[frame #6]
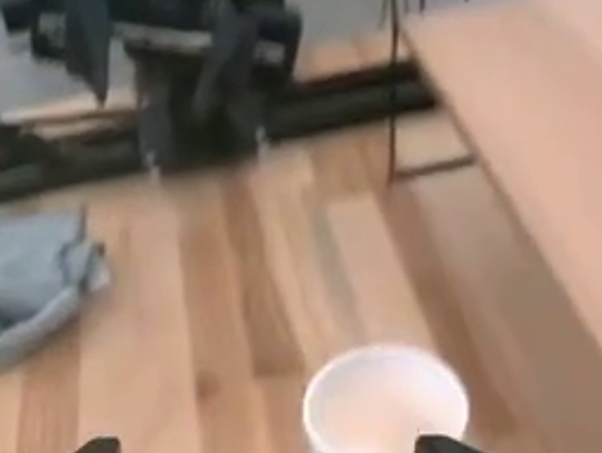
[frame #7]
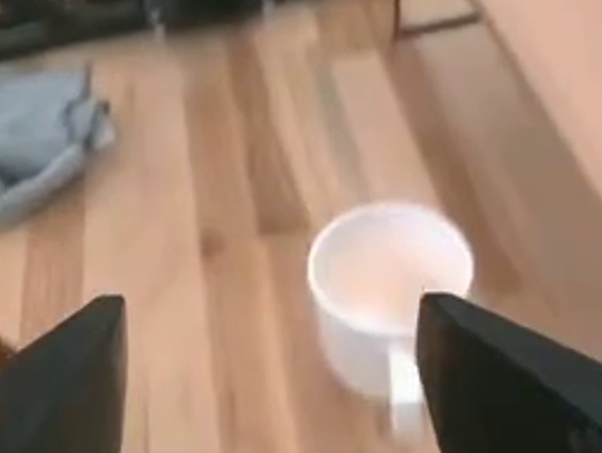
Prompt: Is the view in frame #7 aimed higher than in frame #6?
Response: no

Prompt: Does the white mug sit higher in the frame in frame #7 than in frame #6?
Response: yes

